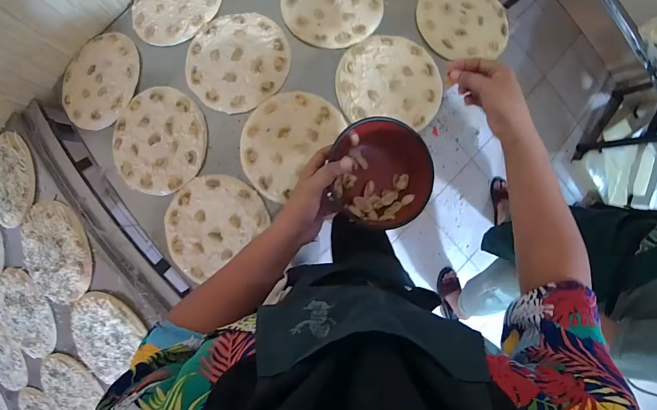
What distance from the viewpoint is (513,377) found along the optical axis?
0.221m

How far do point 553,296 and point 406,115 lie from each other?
42.2cm

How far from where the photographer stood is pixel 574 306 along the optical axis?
0.972 feet

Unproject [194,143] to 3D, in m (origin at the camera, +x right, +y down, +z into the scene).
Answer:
(-0.245, -0.108, 0.620)

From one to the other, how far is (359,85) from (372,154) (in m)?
0.199

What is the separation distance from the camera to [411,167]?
1.629ft

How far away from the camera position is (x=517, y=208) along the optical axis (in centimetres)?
38.7

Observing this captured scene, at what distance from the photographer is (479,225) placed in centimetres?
143.1

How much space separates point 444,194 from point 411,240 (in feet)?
0.743

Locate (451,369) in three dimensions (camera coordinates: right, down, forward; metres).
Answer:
(0.084, 0.118, 0.227)

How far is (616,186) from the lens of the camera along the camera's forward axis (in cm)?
138.7

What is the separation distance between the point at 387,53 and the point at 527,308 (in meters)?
0.512

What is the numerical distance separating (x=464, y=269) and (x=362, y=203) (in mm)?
1116

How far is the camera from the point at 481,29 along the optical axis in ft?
2.058

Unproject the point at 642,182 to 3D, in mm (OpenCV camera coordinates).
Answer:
(1590, -84, 1330)

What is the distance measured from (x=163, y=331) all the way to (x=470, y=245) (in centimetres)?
133.2

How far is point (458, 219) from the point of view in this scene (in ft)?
4.653

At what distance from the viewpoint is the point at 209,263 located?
0.632 metres
